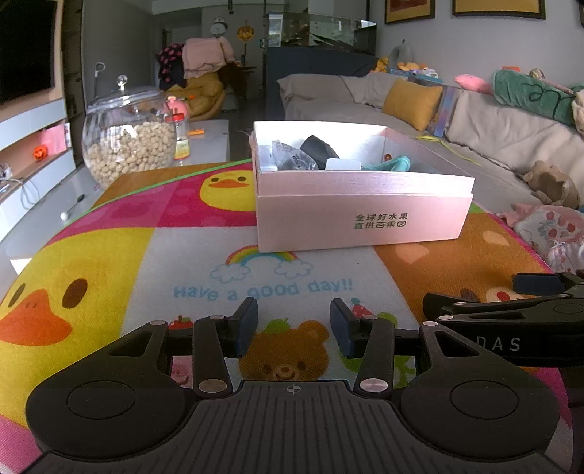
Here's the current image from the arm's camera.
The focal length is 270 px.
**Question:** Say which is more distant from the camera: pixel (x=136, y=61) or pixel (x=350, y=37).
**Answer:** pixel (x=136, y=61)

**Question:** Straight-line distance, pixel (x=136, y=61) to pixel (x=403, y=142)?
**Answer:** 440.4 cm

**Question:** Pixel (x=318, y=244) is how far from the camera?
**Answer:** 21.7 cm

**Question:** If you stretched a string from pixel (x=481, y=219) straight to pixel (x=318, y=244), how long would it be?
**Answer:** 21.7 cm

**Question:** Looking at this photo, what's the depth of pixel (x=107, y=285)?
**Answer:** 16.8 cm

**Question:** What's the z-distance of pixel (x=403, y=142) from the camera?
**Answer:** 30.4 cm

